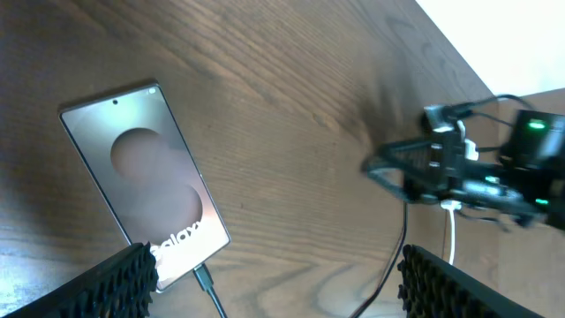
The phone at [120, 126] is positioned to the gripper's left.
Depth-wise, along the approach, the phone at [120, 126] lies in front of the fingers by 5.6 in.
